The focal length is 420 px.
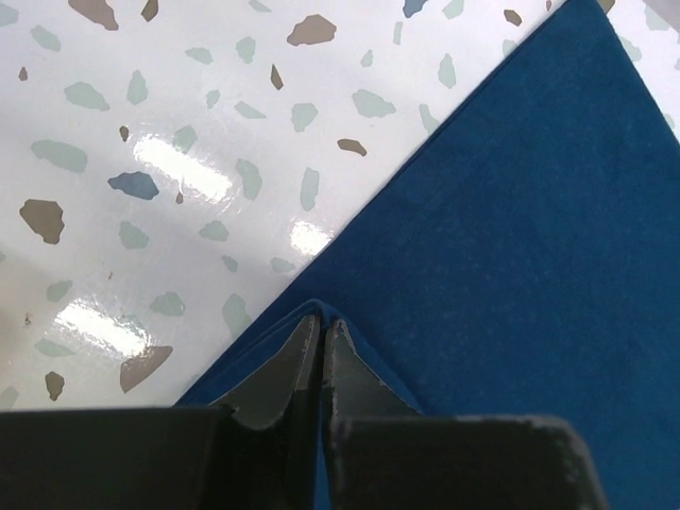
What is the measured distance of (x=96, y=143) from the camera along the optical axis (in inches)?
6.75

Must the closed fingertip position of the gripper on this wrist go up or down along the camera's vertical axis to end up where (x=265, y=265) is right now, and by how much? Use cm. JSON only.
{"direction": "up", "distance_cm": 2.1}

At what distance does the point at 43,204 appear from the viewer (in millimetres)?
169

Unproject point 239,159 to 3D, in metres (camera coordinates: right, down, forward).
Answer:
(-0.048, -0.044, 0.183)

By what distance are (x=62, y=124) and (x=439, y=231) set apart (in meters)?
0.171

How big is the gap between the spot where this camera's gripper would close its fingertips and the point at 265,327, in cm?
5.2

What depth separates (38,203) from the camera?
16.9cm

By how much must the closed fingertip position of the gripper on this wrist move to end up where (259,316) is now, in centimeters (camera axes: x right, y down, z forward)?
(-3.2, 0.2, 4.2)

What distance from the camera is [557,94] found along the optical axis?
209 millimetres

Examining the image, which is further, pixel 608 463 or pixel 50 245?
pixel 608 463

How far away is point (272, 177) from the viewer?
186mm

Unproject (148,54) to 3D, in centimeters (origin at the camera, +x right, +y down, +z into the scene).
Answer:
(-8.4, -8.6, 17.2)

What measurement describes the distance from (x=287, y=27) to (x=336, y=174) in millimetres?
68

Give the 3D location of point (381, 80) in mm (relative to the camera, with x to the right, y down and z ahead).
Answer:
(16, -83, 192)

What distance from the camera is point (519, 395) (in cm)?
21.8

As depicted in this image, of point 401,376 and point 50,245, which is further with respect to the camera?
point 401,376

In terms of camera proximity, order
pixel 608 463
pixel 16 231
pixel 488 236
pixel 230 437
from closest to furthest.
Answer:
pixel 230 437
pixel 16 231
pixel 488 236
pixel 608 463

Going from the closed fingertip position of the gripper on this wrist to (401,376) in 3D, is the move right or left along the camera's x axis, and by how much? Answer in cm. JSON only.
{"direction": "right", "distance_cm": 3.5}

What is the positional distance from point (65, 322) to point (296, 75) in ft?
0.481

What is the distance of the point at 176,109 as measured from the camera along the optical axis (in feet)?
0.579

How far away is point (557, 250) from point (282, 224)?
14.2 centimetres

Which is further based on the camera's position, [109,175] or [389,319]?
[389,319]

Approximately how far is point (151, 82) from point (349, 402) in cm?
16.3

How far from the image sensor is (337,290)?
0.195 metres

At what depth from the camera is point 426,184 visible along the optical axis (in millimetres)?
199

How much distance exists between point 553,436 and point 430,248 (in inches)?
6.79

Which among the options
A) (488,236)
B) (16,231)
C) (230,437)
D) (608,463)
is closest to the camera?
(230,437)
